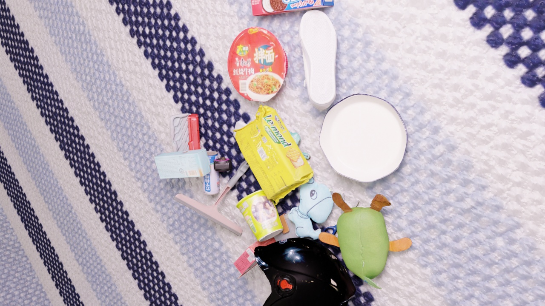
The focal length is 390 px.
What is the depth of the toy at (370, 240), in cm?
96.7
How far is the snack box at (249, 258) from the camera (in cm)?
117.8
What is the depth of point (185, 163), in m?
1.19
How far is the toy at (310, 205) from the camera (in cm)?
105.1
